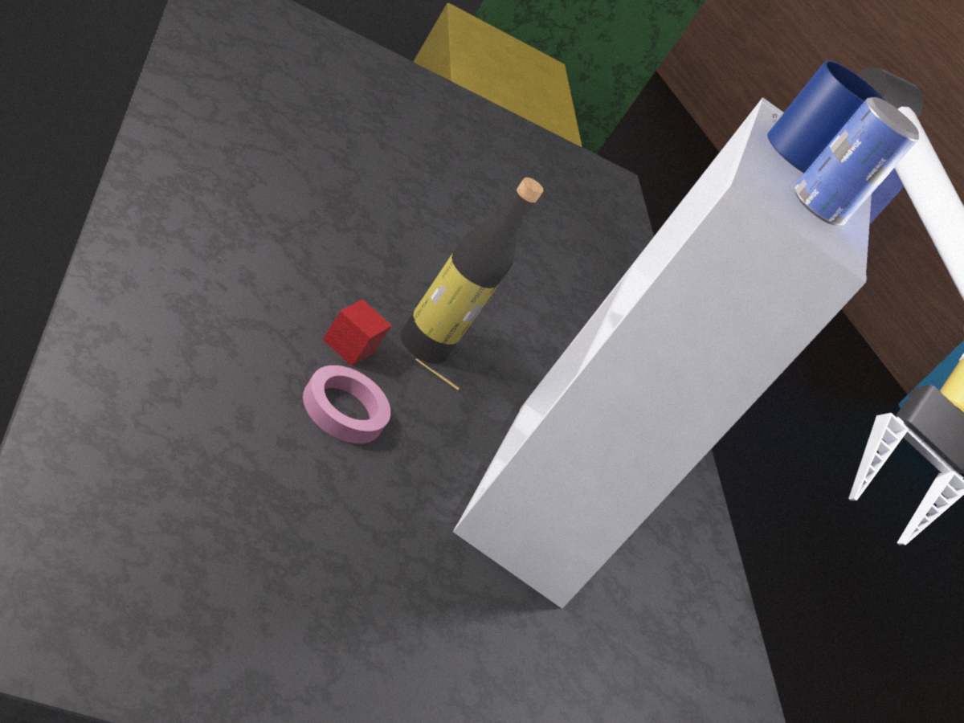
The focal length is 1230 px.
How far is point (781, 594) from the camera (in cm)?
301.2
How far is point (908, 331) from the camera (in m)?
4.315
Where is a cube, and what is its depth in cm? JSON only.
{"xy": [357, 332], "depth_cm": 161.7}
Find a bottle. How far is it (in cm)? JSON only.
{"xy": [467, 279], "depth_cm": 165.1}
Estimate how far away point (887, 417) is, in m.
1.597
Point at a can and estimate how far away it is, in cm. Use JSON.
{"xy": [856, 161], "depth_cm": 123.6}
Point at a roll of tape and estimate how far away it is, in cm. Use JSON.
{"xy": [339, 420], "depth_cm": 150.9}
